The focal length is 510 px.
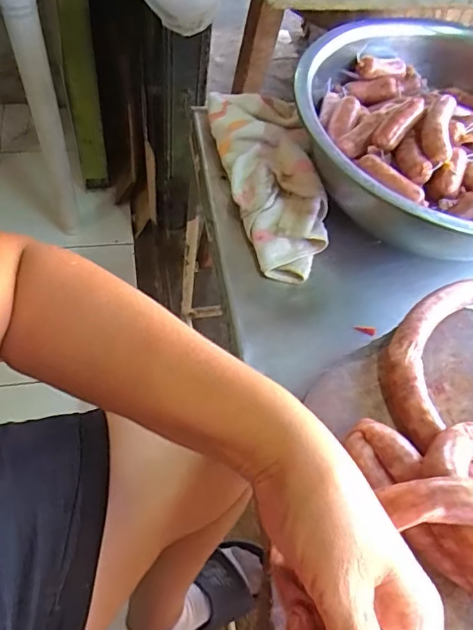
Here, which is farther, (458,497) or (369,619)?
(458,497)

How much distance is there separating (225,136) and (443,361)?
38.8cm

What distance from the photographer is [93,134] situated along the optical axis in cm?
127.5

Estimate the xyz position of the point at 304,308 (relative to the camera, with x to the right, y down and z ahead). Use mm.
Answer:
(74, -9, 582)

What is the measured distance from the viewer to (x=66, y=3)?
1.042 m

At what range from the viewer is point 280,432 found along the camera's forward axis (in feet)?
0.835

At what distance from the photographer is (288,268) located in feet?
1.910

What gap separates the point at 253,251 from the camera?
1.963ft

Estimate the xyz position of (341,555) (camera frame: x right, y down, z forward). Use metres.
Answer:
(0.043, 0.099, 0.223)

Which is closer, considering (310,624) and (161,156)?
(310,624)

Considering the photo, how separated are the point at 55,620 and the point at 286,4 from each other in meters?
0.731

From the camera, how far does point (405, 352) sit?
0.413 meters

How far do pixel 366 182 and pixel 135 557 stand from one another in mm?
429

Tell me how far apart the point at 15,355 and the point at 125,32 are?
0.979 m

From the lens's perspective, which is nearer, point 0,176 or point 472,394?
point 472,394

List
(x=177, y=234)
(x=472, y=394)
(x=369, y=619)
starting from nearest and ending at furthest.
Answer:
(x=369, y=619)
(x=472, y=394)
(x=177, y=234)

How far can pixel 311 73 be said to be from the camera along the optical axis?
0.618 meters

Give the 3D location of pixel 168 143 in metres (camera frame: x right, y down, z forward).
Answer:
(-0.165, -0.411, 1.189)

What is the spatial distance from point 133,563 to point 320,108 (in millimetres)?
576

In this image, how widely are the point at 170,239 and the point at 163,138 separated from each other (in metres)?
0.321

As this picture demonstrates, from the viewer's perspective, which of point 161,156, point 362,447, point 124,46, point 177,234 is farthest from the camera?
point 177,234

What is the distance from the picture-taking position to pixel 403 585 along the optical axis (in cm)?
23.0

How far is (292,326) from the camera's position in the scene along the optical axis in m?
0.568
